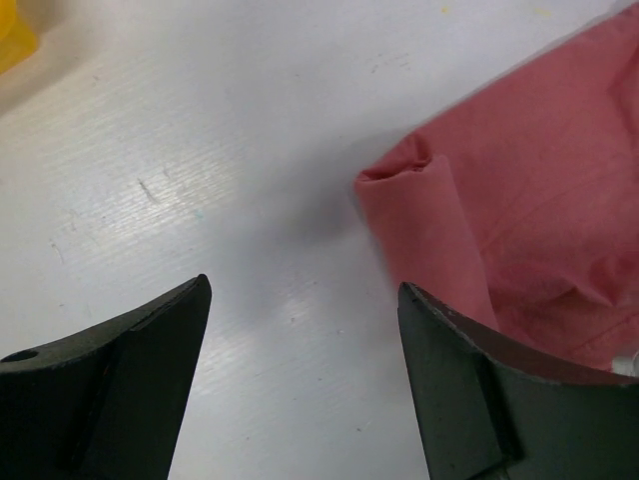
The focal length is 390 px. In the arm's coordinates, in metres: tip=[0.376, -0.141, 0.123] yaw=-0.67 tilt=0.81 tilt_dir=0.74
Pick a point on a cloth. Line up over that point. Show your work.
Cloth: pixel (502, 209)
Spot straight below the gripper: (282, 255)
Error right in the image: about 0.153 m
Error up in the image: about 0.032 m
Image right, in the arm's axes = (cos(yaw), sin(yaw)) = (cos(-0.67), sin(-0.67)) = (0.784, -0.621)
Image up, in the arm's axes = (-sin(yaw), cos(yaw)) = (0.621, 0.784)
Move = error right * image right + error up * image up = 0.153 * (0.784, -0.621) + 0.032 * (0.621, 0.784) = (0.140, -0.070) m
Goal = tip + move = (0.376, -0.141) + (0.140, -0.070) = (0.516, -0.211) m
Distance to move = sqrt(0.140^2 + (-0.070)^2) = 0.157 m
Lined up already (within 0.02 m)? 0.157 >= 0.02, so no
